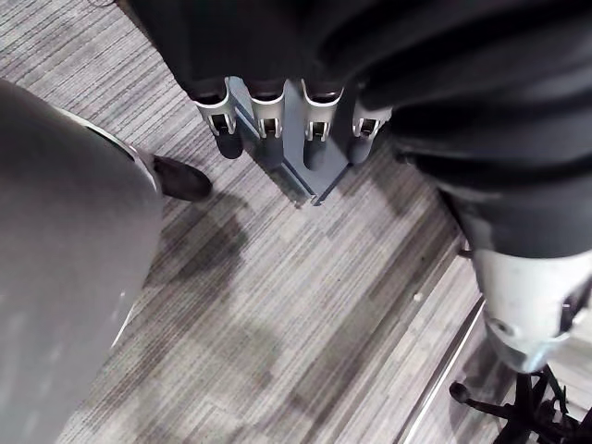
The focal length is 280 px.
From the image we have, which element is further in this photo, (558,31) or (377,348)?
(377,348)

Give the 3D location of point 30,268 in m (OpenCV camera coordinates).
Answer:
(-0.109, 0.015, 0.112)

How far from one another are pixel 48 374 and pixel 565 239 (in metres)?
0.209

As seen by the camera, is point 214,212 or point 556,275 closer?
point 556,275

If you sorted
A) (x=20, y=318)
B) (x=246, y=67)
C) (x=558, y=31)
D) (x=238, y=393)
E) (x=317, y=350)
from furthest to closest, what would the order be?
(x=317, y=350) > (x=238, y=393) > (x=20, y=318) > (x=246, y=67) > (x=558, y=31)

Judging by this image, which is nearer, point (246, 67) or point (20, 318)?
point (246, 67)

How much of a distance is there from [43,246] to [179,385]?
58.4cm

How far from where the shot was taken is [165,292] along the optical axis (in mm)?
562

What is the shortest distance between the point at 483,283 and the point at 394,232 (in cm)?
73.2

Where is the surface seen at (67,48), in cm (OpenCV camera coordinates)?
(-39.6, -30.3, 46.5)

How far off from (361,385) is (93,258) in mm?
823

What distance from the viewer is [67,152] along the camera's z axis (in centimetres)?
14.2

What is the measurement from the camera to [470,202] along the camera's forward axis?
0.243 feet

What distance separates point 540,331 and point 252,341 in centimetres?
62.4

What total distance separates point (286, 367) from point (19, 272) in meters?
0.668

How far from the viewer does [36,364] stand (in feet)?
0.406

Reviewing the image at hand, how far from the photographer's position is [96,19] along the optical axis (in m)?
0.477

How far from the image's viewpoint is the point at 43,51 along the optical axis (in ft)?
1.485

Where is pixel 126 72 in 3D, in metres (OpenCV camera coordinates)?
(-0.315, -0.279, 0.499)

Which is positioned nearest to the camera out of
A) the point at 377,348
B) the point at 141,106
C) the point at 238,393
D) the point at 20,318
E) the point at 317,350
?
the point at 20,318

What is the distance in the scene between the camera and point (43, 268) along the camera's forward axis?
0.117 m

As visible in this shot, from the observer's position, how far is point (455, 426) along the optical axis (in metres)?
1.053

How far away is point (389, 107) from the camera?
0.071 m
